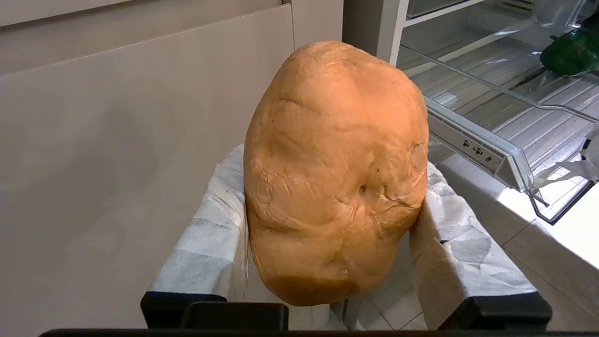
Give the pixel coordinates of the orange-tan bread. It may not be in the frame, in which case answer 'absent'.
(334, 164)
